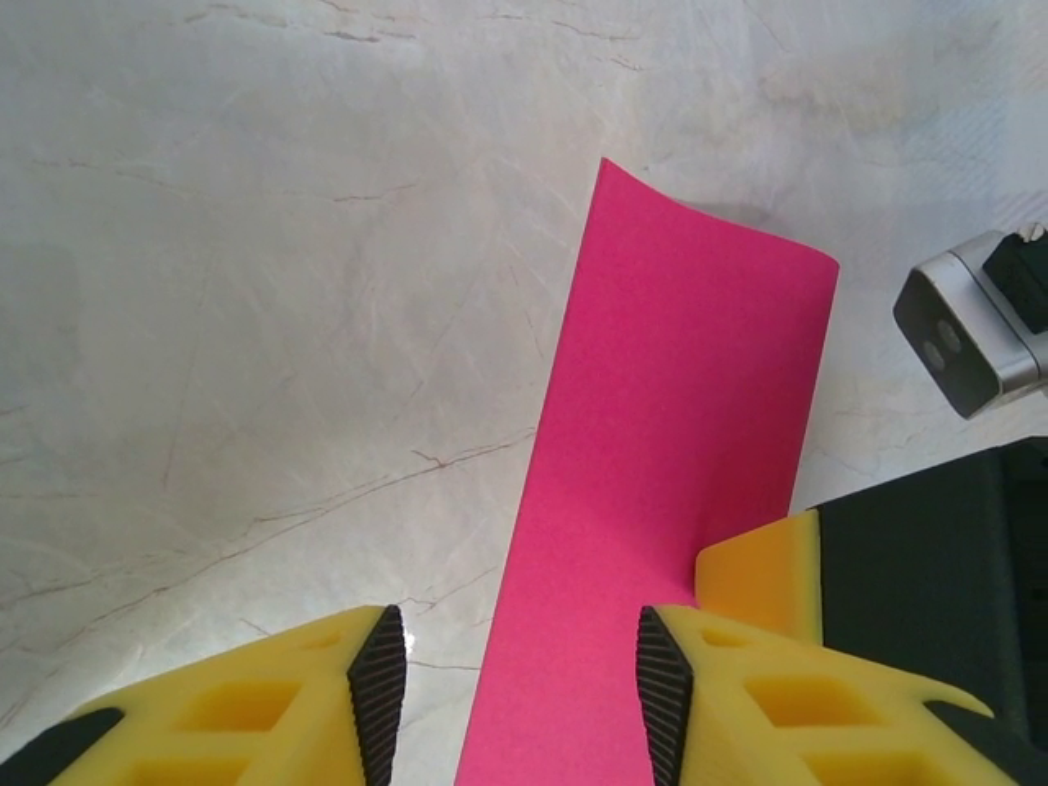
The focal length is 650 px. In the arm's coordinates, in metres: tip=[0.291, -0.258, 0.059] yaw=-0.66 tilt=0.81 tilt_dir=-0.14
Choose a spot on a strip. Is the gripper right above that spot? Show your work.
Strip: at (672, 459)
Where the gripper would land: (374, 565)
Gap right in the picture ≈ 0.092 m
Gap up in the picture ≈ 0.010 m
Picture right, in the arm's axes = (cos(yaw), sin(yaw)) = (cos(-0.66), sin(-0.66)) = (0.790, -0.613)
Picture up, in the arm's axes = (-sin(yaw), cos(yaw)) = (0.613, 0.790)
Move = gap right * picture right + gap up * picture up = 0.092 * (0.790, -0.613) + 0.010 * (0.613, 0.790) = (0.079, -0.048) m
New position = tip + move = (0.291, -0.258) + (0.079, -0.048) = (0.370, -0.306) m
Length of the move = sqrt(0.079^2 + (-0.048)^2) = 0.092 m
Lined up (within 0.02 m)? 0.092 >= 0.02, so no
